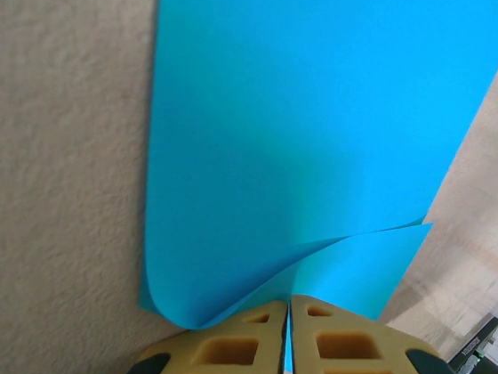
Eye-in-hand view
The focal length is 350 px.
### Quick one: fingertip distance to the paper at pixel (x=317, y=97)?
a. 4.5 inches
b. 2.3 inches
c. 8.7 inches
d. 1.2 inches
b. 2.3 inches

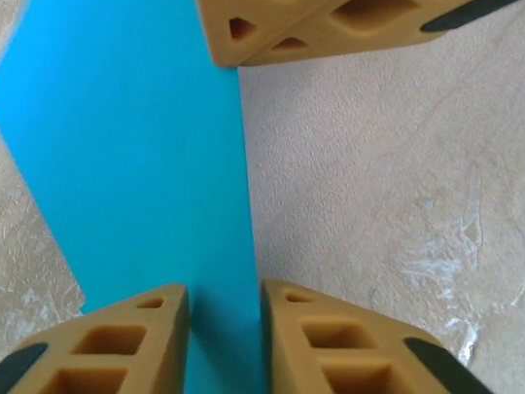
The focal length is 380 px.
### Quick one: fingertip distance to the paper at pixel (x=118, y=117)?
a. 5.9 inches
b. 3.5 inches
b. 3.5 inches

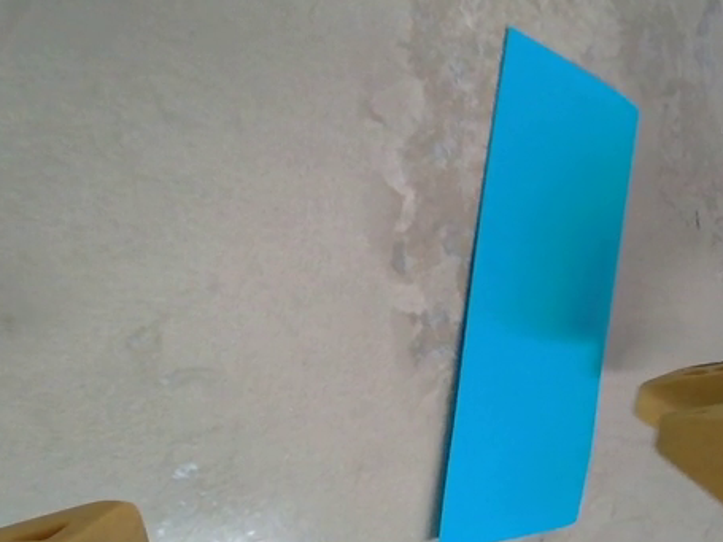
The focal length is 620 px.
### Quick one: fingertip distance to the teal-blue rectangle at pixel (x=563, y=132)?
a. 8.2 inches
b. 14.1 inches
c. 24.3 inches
a. 8.2 inches

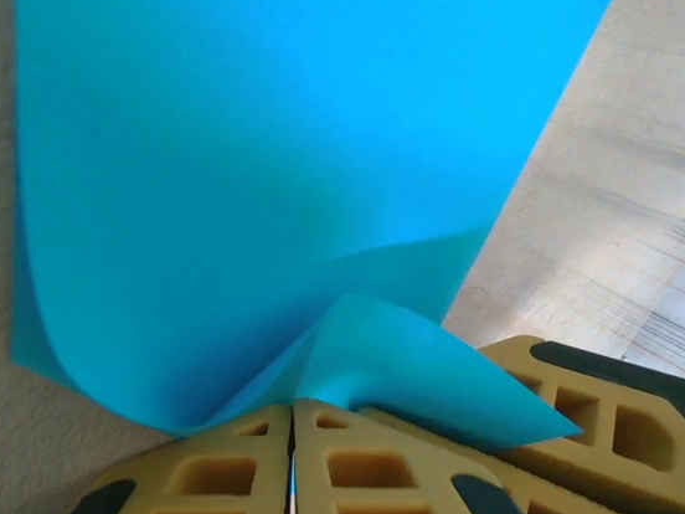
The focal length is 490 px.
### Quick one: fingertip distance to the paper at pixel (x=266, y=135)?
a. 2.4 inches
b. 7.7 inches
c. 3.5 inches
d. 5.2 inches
a. 2.4 inches

